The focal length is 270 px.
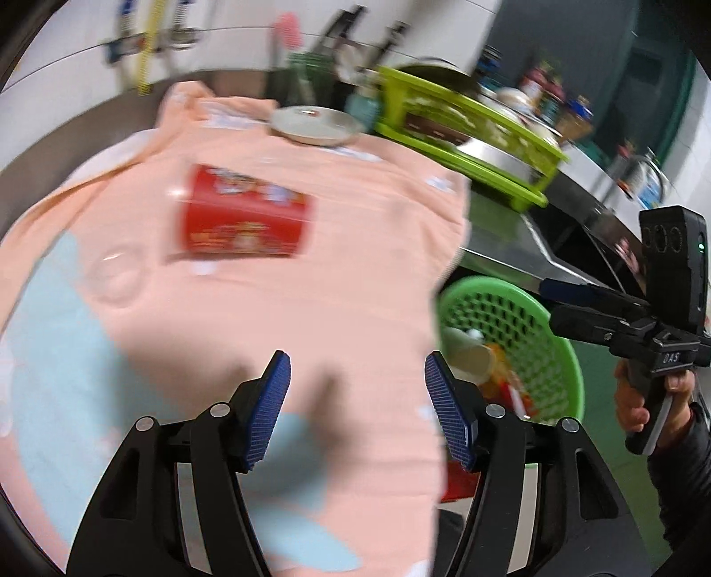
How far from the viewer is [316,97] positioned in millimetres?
526

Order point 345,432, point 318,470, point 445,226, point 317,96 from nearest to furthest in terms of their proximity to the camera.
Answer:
1. point 318,470
2. point 345,432
3. point 445,226
4. point 317,96

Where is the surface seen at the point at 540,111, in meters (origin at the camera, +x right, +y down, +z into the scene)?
(0.578, -0.556, 0.591)

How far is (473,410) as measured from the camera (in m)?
0.08

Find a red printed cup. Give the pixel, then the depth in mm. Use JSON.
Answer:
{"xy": [247, 217], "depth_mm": 188}

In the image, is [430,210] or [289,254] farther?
[430,210]

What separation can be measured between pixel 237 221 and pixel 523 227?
527 millimetres

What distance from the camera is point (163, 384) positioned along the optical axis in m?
0.14

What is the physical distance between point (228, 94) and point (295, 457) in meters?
0.66

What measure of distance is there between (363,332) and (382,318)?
0.077ft

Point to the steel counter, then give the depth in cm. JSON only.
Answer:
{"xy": [502, 240], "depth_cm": 40.8}

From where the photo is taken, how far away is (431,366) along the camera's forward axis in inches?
4.35

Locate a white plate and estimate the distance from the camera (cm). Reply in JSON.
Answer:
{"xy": [315, 124], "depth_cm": 48.0}

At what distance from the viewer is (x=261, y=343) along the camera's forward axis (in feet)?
0.60

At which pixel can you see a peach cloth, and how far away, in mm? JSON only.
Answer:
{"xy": [338, 275], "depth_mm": 246}

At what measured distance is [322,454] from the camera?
145mm

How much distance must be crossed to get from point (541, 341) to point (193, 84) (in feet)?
2.64

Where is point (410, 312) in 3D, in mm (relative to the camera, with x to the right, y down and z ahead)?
(47, 23, 240)

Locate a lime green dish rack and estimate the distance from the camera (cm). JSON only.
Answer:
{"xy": [470, 133], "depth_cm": 41.5}

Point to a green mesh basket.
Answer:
(564,350)

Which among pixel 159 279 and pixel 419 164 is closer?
pixel 159 279

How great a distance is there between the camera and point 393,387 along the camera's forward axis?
0.620ft

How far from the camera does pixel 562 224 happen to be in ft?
2.51
